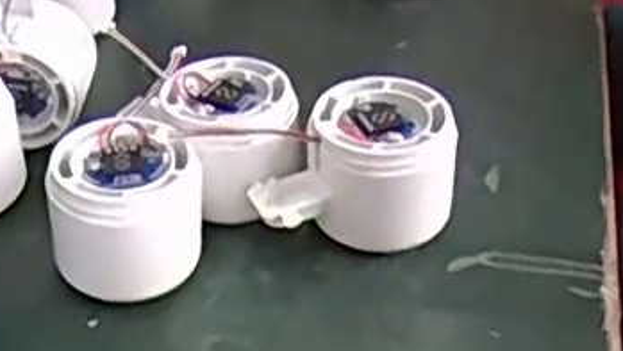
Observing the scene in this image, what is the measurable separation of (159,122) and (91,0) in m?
0.160

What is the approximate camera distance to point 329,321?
1.267 ft

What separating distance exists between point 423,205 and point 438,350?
5.8 cm

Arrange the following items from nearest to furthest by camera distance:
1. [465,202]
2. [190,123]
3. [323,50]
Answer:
[190,123], [465,202], [323,50]

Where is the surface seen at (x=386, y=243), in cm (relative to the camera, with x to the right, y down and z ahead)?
(3.0, 2.7, 41.5)

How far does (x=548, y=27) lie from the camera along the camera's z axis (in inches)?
22.80

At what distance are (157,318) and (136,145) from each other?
67 mm

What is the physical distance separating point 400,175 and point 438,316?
2.14 inches

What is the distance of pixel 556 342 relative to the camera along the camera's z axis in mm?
382

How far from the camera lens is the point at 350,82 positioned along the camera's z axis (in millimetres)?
420

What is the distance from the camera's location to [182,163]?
0.385 meters

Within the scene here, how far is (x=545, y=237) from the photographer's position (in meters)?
0.427

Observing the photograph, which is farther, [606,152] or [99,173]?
[606,152]

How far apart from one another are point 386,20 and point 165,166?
23.3cm

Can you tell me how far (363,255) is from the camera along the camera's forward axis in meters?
0.415

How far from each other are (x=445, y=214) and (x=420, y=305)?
1.58 inches

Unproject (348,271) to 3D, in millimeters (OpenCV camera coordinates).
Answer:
(15, 38, 409)

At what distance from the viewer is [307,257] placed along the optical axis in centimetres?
41.7

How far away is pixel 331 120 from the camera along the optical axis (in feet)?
1.333

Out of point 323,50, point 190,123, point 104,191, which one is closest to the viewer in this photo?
point 104,191

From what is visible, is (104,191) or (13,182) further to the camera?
(13,182)

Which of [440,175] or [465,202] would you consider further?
[465,202]

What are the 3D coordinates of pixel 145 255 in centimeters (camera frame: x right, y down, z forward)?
(-6.1, 3.0, 37.6)
